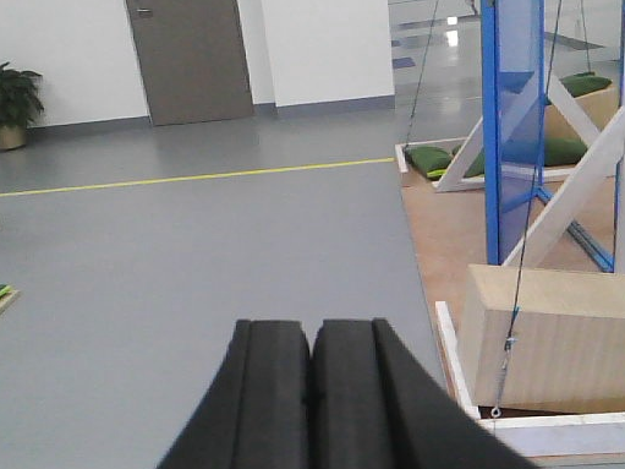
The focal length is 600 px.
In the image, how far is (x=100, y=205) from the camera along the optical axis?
11.299 ft

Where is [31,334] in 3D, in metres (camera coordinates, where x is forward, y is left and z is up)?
(2.138, 0.983, -0.349)

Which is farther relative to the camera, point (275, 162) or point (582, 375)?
point (275, 162)

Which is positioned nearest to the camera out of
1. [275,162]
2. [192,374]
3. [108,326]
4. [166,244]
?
[192,374]

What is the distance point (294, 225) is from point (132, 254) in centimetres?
73.3

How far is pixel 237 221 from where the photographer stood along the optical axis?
2.930 meters

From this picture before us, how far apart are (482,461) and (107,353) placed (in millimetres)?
2027

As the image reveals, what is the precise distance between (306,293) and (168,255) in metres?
0.785

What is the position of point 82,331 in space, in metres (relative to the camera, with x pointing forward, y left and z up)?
(2.114, 0.795, -0.333)

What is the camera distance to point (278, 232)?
2737mm

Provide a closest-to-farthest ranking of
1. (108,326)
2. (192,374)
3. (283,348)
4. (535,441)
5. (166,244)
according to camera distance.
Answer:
(283,348), (535,441), (192,374), (108,326), (166,244)

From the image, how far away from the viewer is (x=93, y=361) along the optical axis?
1.922 metres

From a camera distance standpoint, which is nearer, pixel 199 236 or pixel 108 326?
pixel 108 326

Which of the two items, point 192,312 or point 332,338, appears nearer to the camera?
point 332,338

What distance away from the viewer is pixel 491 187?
6.312 ft

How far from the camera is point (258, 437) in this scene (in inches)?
3.48

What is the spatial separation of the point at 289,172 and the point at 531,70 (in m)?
1.646

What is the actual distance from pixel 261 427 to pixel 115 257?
274.3 cm

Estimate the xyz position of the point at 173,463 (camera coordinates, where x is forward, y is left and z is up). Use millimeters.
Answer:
(82, 19, -30)

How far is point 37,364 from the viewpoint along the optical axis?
1.947m

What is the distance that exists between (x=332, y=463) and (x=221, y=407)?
0.020 m

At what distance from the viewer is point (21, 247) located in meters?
2.944

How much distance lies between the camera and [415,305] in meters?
2.005
